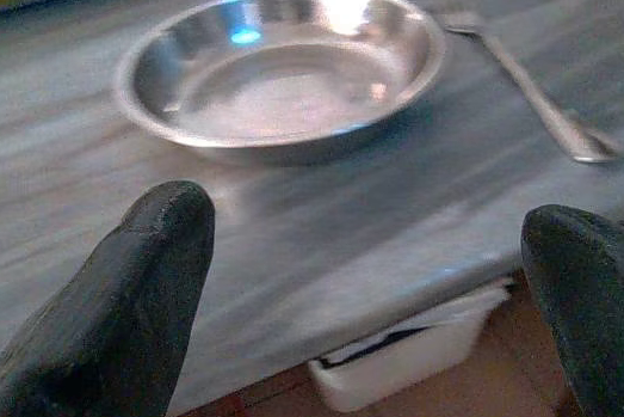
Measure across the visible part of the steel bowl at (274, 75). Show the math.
Real size: about 15.2 cm
Edges: (116, 75), (437, 75)
Size in pixels = 437 - 116 = 321 px
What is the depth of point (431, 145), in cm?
22.5
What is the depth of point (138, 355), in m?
0.067
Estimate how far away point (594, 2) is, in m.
0.313
